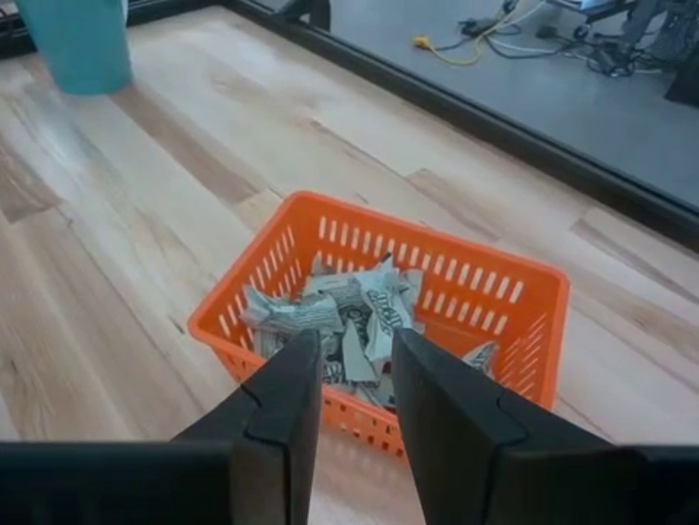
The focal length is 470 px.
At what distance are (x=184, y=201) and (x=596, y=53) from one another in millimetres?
2901

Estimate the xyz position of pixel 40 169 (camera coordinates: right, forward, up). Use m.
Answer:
(-0.252, 0.366, 0.075)

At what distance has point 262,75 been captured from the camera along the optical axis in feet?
1.637

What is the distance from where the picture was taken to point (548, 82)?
95.33 inches

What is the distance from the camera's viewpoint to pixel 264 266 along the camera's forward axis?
0.249m

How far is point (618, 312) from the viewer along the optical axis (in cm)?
30.5

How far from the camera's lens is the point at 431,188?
0.379 m

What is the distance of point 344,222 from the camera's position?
0.272 m

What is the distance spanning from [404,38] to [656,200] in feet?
8.785

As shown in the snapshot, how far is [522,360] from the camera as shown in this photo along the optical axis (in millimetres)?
235

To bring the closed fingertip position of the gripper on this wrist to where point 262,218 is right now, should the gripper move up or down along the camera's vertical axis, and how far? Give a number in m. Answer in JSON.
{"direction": "up", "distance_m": 0.052}

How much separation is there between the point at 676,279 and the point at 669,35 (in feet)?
9.597

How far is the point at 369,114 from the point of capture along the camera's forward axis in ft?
1.484

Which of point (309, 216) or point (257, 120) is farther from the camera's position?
point (257, 120)

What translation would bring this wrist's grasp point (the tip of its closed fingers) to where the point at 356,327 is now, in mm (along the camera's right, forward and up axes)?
(1, 141, -15)

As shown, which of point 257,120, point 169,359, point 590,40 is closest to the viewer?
point 169,359

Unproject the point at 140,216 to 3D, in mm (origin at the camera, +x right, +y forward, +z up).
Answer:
(-153, 335, 34)

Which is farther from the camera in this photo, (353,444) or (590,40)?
(590,40)

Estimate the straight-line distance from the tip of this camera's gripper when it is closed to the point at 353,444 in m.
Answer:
0.142

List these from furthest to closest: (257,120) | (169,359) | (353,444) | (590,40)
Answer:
(590,40), (257,120), (169,359), (353,444)

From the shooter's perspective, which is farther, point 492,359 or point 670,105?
point 670,105

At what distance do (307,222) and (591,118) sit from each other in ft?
7.538

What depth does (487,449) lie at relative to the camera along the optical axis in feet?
0.206

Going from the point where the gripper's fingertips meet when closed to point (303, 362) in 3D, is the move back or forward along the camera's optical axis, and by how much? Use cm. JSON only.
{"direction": "back", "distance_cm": 2.4}

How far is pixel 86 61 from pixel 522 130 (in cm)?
40.3

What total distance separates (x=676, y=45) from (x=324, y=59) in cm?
275.1

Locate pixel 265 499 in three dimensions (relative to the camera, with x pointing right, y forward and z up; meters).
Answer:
(-0.008, 0.046, -0.024)
